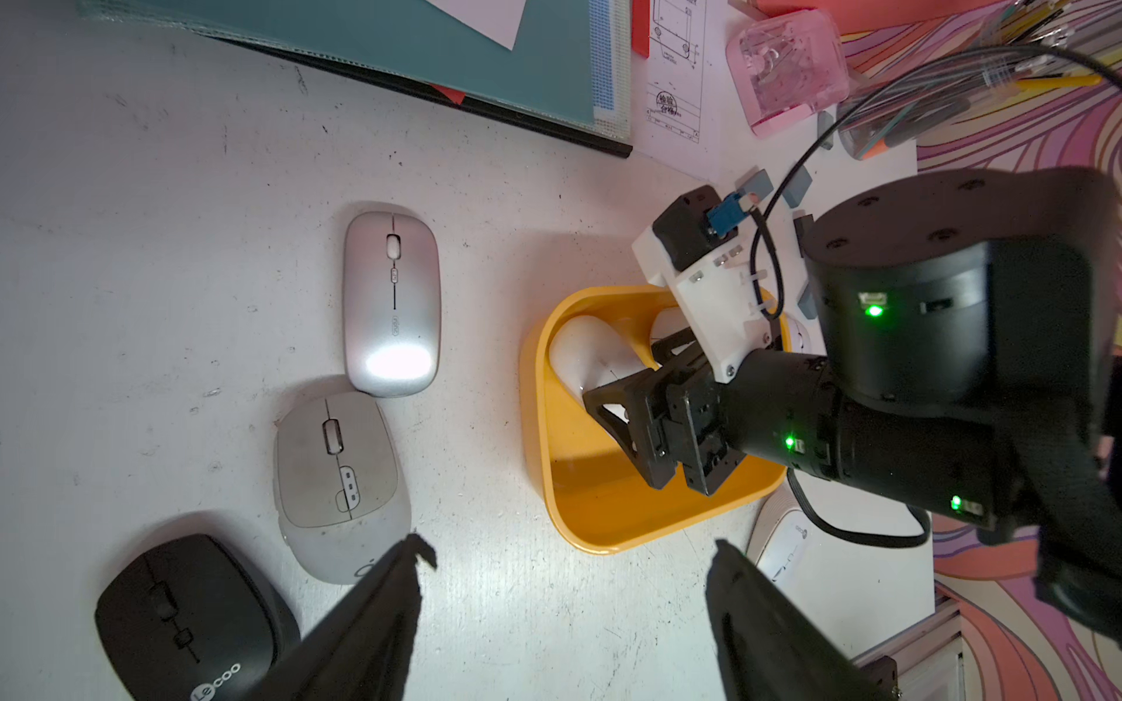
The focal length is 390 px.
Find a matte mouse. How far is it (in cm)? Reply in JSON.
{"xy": [196, 626], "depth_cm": 19.2}
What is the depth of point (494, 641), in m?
0.283
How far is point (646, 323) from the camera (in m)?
0.349
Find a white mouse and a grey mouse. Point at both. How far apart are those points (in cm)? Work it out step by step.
White mouse: at (340, 483), depth ≈ 21.4 cm
Grey mouse: at (391, 264), depth ≈ 24.3 cm
Difference across the image ≈ 11.9 cm
Depth difference = 24.3 − 21.4 = 2.9 cm
Distance = √(difference across the image² + depth difference²) = √(11.9² + 2.9²) = 12.2 cm
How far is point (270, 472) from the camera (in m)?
0.230
